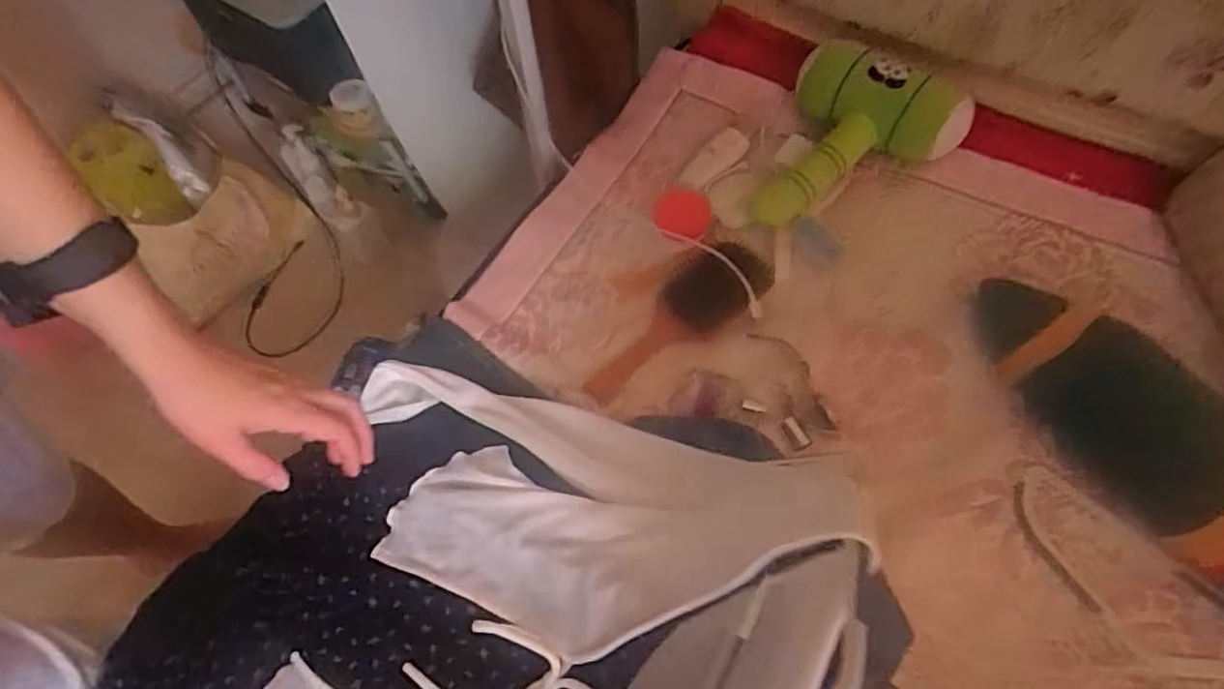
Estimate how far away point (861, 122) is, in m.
0.708
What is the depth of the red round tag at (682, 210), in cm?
76.5
